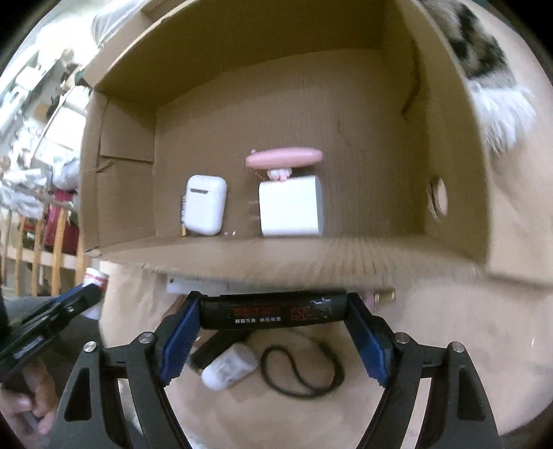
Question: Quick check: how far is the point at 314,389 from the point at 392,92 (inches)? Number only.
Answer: 9.6

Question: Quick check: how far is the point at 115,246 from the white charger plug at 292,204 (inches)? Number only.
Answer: 6.2

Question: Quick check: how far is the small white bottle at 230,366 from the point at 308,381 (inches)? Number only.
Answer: 2.4

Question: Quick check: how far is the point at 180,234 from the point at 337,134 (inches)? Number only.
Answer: 6.7

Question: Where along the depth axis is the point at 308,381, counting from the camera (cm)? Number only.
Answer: 13.5

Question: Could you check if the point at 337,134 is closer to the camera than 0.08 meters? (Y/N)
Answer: N.

